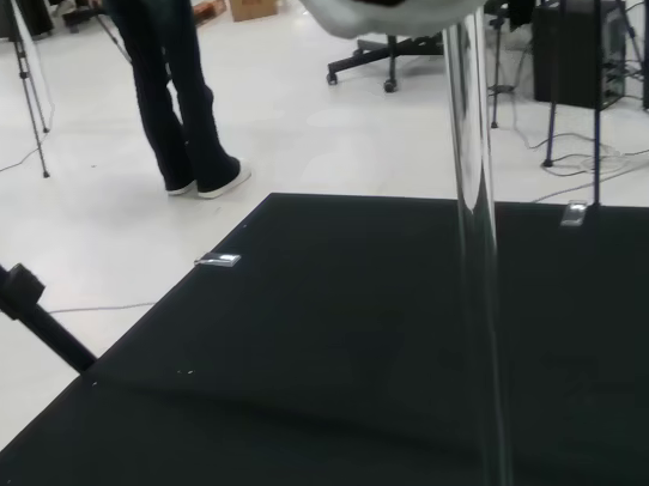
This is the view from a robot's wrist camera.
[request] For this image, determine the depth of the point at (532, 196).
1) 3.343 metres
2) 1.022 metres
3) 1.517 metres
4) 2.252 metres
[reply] 4)
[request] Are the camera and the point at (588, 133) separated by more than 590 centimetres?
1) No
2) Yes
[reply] 1)
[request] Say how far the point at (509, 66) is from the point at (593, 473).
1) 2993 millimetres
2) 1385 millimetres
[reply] 1)
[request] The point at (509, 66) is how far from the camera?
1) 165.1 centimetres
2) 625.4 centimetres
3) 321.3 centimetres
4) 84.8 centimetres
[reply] 3)
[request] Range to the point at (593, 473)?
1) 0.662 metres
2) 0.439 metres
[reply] 2)
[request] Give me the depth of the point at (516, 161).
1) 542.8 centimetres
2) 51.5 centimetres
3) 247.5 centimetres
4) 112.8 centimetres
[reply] 3)
